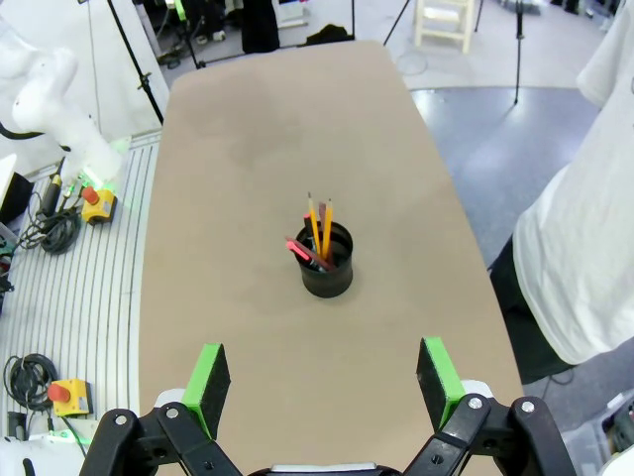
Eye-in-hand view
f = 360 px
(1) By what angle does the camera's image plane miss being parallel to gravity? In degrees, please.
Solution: 60
